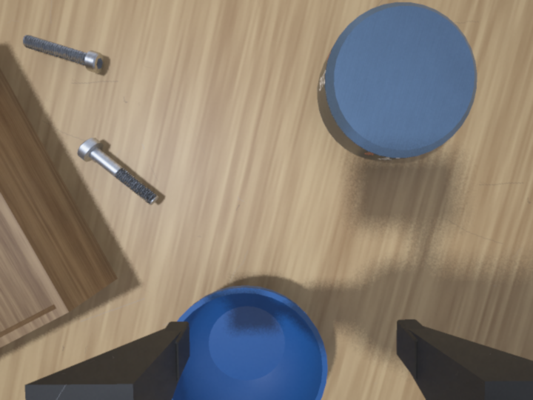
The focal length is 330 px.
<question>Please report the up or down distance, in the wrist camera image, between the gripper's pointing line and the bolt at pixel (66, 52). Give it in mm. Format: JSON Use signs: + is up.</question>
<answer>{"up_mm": 147}</answer>
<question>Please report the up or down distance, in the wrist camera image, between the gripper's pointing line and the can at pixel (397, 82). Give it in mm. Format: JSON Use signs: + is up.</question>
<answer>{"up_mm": 123}</answer>
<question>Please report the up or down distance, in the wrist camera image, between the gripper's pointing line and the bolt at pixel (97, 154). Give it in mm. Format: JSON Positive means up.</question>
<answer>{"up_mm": 86}</answer>
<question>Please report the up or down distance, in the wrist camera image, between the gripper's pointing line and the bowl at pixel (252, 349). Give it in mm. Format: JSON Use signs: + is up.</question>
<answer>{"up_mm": -42}</answer>
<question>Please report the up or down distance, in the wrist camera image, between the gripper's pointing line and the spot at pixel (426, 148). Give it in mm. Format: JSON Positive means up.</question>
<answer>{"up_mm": 88}</answer>
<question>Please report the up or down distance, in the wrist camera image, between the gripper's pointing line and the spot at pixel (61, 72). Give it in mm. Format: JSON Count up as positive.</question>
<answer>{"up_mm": 139}</answer>
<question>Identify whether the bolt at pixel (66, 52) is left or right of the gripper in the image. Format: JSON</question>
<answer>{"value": "left"}</answer>
